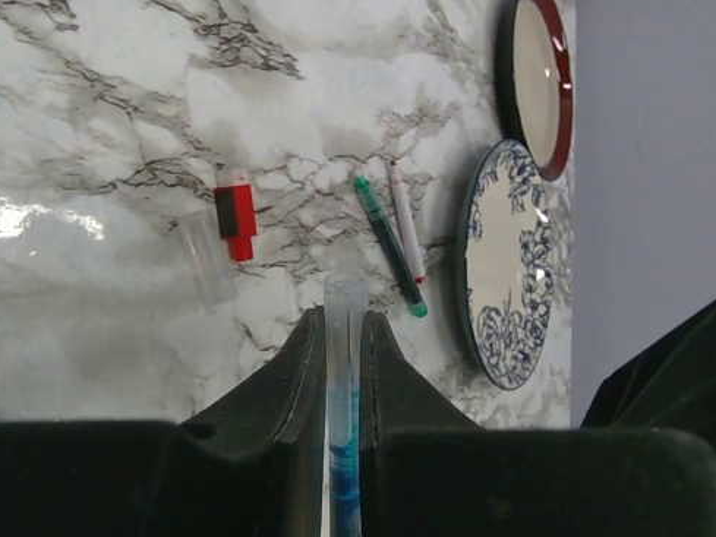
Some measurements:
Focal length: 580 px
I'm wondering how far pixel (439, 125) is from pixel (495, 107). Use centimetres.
12.0
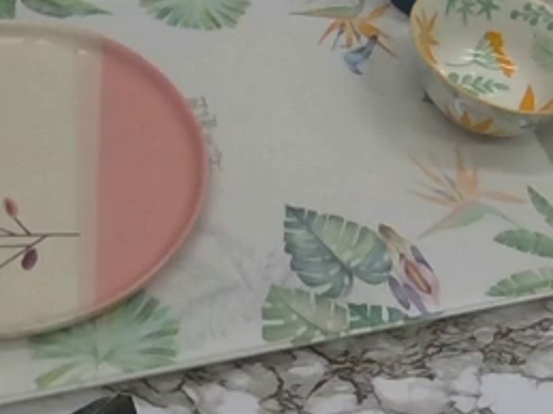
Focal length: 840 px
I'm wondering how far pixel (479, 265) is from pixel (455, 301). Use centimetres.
3.1
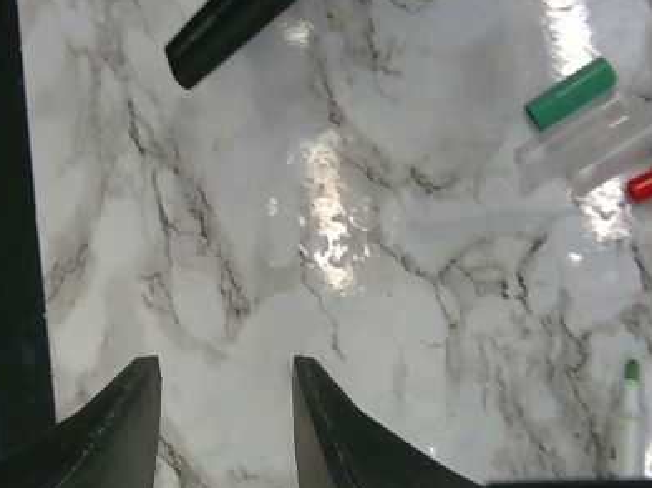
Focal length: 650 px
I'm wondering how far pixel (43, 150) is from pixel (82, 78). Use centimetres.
4.3
